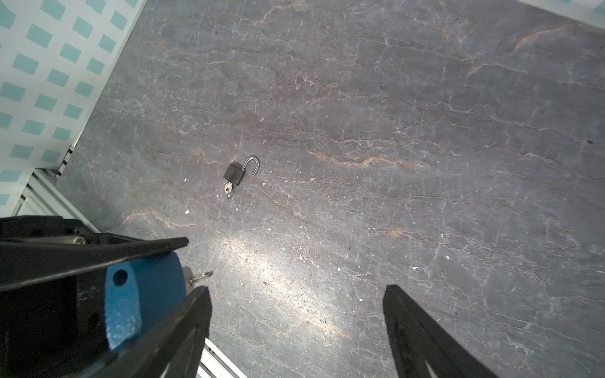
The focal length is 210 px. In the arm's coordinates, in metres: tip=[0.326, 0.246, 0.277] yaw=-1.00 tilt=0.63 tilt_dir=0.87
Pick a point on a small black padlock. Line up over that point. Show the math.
Small black padlock: at (234, 173)
Going straight down, the gripper lands at: (328, 234)
Gap right in the picture ≈ -0.170 m
Gap up in the picture ≈ 0.101 m
Picture right, in the arm's axes = (cos(yaw), sin(yaw)) = (cos(-1.00), sin(-1.00)) = (0.540, -0.841)
Picture up, in the arm's axes = (-sin(yaw), cos(yaw)) = (0.841, 0.540)
Move = gap right × picture right + gap up × picture up = -0.170 × (0.540, -0.841) + 0.101 × (0.841, 0.540) = (-0.007, 0.198) m
New position = tip + move = (0.326, 0.246) + (-0.007, 0.198) = (0.319, 0.444) m
Length of the move = √((-0.007)² + 0.198²) = 0.198 m
Lined up already (within 0.02 m)? 0.198 ≥ 0.02, so no
